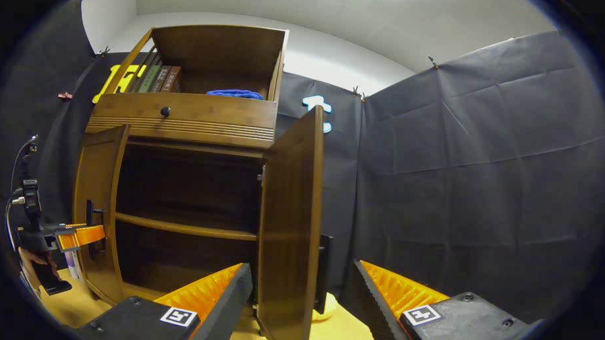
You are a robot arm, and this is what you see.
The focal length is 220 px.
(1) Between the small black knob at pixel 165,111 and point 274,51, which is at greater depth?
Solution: Point 274,51
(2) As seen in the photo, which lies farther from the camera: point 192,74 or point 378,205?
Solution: Point 378,205
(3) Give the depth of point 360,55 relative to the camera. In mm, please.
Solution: Approx. 2078 millimetres
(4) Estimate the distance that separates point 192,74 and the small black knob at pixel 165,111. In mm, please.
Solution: Approx. 624 millimetres
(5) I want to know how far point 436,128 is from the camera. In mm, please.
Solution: Approx. 854 millimetres
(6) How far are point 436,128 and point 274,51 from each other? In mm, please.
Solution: Approx. 854 millimetres
